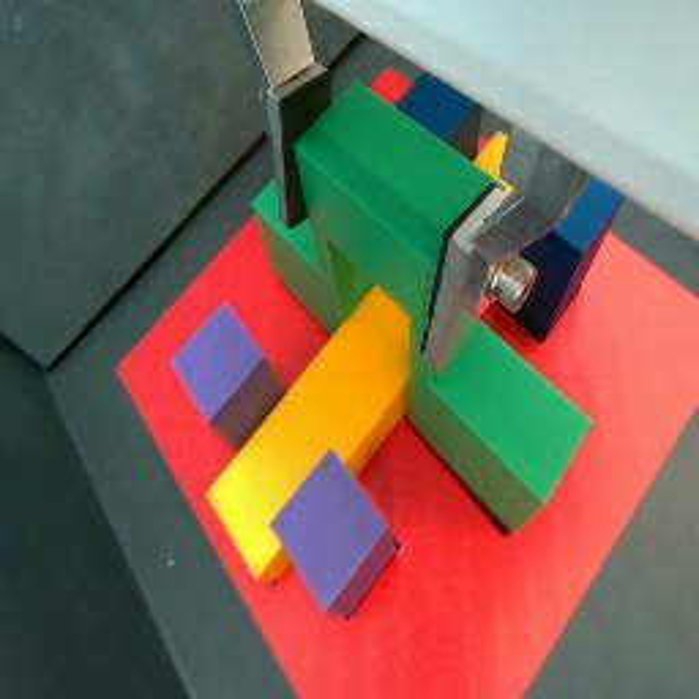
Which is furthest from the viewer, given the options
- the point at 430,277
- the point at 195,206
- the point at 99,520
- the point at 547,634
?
the point at 195,206

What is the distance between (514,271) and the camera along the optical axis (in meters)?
0.12

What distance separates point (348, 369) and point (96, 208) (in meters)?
0.24

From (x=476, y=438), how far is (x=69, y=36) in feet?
1.09

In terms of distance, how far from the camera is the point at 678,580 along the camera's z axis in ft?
0.71

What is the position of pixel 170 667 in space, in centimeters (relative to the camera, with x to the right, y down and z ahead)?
(-9.6, 13.3, 23.8)

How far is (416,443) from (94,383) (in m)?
0.24

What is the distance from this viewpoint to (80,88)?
0.989ft

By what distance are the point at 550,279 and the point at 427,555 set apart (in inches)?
4.13

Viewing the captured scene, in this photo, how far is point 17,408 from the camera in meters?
0.28

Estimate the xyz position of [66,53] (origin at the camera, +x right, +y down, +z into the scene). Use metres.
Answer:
(-0.192, -0.157, 0.296)

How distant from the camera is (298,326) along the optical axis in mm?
237

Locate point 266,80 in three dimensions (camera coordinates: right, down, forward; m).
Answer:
(-0.025, -0.069, 0.143)

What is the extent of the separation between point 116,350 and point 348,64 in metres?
0.27

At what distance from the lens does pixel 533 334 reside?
0.696 ft

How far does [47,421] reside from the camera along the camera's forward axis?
11.55 inches

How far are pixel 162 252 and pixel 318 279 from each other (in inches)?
7.60

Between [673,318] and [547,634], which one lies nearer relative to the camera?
[547,634]

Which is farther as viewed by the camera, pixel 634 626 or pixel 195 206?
pixel 195 206

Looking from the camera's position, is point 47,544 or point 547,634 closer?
point 547,634

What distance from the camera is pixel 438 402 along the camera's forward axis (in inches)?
6.90

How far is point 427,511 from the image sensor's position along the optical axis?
195 millimetres

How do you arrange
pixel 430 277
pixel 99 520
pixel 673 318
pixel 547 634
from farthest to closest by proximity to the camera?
pixel 99 520 → pixel 673 318 → pixel 547 634 → pixel 430 277
